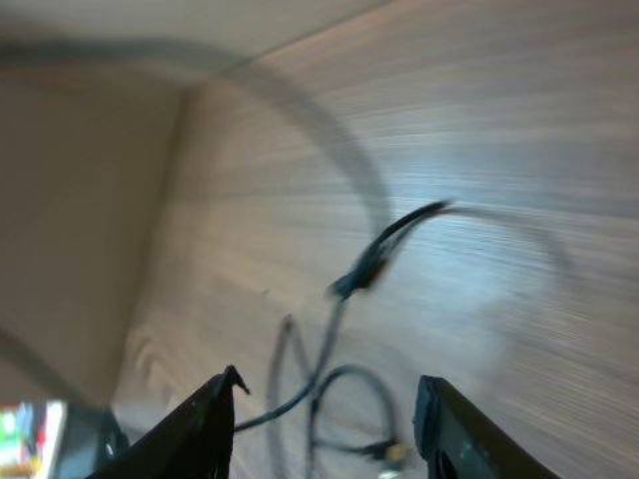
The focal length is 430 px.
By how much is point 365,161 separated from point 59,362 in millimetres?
872

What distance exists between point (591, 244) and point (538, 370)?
0.095m

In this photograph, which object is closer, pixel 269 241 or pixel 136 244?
pixel 269 241

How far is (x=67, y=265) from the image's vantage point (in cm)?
95.2

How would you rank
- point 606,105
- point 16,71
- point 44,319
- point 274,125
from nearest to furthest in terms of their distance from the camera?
point 606,105 → point 274,125 → point 16,71 → point 44,319

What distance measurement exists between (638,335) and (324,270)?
0.314 m

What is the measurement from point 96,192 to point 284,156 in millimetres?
563

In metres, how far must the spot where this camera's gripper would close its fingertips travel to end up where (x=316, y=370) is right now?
0.406

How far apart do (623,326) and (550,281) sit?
54 mm

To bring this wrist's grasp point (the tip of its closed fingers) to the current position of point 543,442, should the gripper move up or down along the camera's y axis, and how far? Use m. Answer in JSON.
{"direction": "down", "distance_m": 0.104}

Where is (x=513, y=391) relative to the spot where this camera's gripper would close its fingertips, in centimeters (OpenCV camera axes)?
(13.9, 7.7, 21.5)

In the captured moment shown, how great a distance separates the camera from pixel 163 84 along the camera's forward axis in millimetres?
1022

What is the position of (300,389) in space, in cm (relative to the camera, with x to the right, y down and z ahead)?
(-2.2, 17.3, 50.0)

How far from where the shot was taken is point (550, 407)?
288mm

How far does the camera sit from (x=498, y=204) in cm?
34.6

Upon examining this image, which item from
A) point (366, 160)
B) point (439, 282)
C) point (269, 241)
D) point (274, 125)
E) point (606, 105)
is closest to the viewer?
point (606, 105)

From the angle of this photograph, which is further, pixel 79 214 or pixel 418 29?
pixel 79 214

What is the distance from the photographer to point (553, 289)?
301 millimetres

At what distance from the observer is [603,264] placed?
278 mm

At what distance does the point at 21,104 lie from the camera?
872 mm

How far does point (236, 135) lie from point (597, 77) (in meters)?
0.583

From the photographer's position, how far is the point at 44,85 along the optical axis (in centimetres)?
89.0

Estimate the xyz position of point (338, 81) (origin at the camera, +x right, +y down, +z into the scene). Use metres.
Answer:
(0.025, -0.201, 0.549)

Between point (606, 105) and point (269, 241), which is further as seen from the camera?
point (269, 241)

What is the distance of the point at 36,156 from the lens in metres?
0.896

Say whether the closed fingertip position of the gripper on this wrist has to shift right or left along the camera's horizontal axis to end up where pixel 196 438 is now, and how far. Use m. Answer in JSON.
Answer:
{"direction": "left", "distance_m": 0.022}

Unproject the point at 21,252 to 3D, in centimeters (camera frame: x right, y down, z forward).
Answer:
(-61.2, 2.6, 90.0)
